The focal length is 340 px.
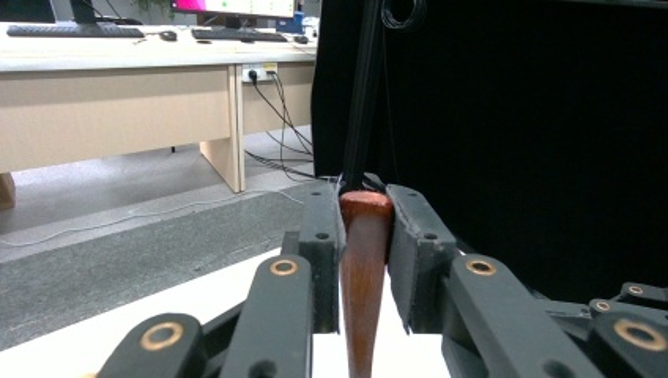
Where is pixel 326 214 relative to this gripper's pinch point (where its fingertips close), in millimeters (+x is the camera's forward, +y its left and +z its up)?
(-25, 11, 1)

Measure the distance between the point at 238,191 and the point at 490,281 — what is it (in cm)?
185.9

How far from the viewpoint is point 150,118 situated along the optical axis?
1.405 meters

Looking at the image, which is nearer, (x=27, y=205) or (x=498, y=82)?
(x=498, y=82)

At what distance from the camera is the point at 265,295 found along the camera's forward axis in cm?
6.2

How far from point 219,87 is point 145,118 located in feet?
1.098

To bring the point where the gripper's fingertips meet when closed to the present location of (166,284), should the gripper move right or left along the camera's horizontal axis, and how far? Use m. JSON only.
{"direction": "left", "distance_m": 0.630}

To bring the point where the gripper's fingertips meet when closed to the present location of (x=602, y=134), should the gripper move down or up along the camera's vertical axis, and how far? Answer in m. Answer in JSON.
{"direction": "up", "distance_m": 0.155}

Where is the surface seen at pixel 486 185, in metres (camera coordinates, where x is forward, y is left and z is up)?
(1.218, -0.547, 0.017)

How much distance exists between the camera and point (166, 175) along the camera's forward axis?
1.924 meters

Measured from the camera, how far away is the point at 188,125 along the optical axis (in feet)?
4.983

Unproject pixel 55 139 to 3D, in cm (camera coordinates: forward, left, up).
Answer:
(124.5, 101.9, 18.5)

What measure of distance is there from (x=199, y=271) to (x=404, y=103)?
1.067 meters

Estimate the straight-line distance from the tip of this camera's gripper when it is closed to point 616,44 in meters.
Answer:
1.062

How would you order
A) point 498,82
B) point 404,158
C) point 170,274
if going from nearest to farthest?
1. point 498,82
2. point 170,274
3. point 404,158

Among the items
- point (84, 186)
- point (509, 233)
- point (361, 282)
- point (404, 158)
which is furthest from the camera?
point (84, 186)

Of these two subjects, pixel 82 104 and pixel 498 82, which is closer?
pixel 498 82

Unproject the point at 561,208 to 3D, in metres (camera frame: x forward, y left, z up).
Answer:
(1.030, -0.694, -0.058)

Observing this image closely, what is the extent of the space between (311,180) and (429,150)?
83.7 centimetres

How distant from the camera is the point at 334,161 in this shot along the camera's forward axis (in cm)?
172.7

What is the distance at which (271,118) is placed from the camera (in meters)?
1.740

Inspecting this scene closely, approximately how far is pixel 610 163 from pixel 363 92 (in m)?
0.896

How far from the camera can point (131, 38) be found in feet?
4.514

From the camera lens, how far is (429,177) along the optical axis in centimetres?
142.4

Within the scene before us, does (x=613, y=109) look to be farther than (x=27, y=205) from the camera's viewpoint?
No

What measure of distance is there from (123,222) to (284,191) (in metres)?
0.782

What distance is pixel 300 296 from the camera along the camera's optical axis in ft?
0.202
